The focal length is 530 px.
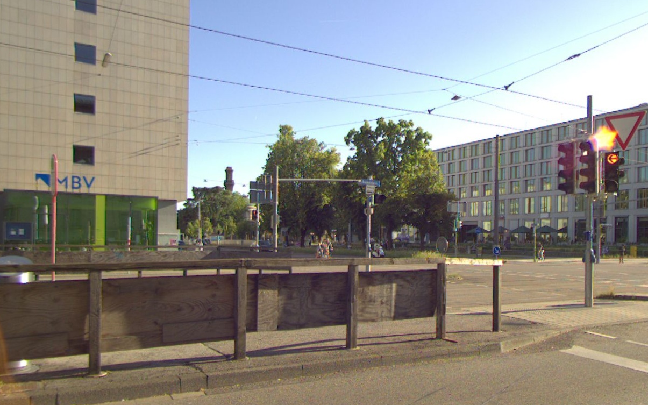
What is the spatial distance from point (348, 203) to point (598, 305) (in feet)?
199

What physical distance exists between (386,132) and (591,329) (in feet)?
195

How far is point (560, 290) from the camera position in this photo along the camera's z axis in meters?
14.5

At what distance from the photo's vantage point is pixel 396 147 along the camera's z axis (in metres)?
67.2

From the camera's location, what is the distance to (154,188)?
3880 cm

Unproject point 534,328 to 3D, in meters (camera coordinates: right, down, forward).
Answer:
(3.19, 1.84, 7.79)

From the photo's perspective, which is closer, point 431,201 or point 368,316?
point 368,316

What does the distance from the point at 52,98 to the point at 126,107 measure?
446 centimetres

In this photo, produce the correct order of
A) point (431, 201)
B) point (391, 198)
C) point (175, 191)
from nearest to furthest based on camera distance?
point (175, 191) → point (431, 201) → point (391, 198)

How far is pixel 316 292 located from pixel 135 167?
114 ft

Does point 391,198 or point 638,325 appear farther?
point 391,198

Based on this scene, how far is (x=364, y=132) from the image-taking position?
65.2m

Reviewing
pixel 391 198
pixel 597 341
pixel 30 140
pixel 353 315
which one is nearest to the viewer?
pixel 353 315

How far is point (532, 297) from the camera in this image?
12405 millimetres

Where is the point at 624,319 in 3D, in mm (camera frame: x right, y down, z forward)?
(5422, 2023, 9190)

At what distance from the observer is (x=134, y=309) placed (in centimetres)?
529

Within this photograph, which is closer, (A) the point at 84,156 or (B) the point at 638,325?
(B) the point at 638,325

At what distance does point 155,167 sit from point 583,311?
111 feet

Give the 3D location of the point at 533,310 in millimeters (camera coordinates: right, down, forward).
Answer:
(3986, 1968, 9804)

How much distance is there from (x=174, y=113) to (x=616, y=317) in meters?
35.4

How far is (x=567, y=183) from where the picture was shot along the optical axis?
1117 cm

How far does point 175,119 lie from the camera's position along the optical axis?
39.7 metres

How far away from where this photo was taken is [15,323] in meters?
4.81
